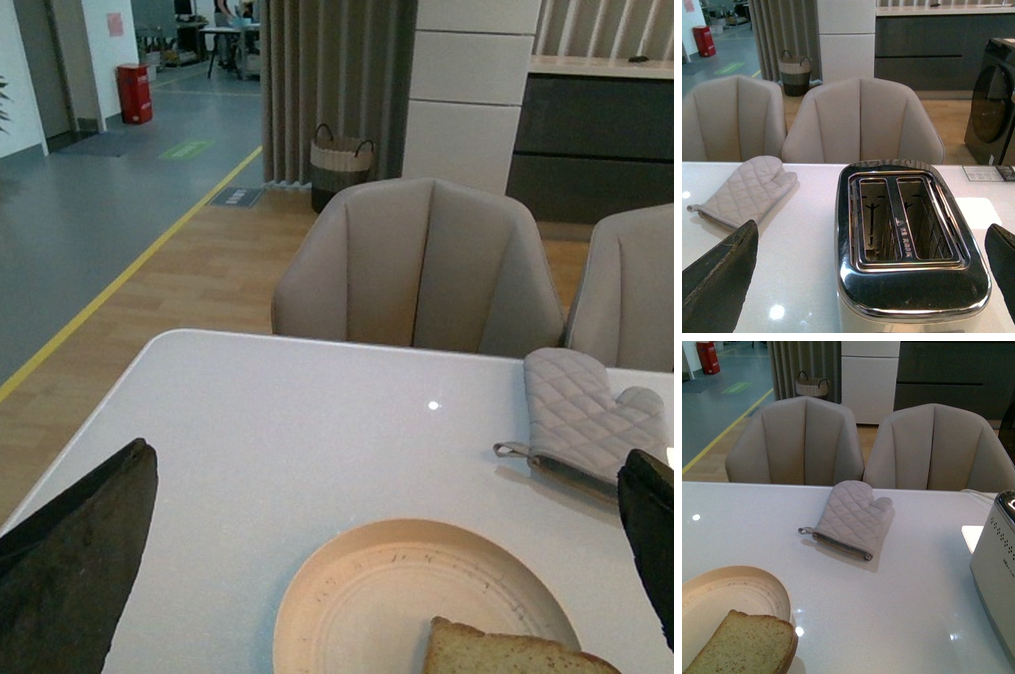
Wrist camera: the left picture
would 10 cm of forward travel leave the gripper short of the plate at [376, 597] Yep.
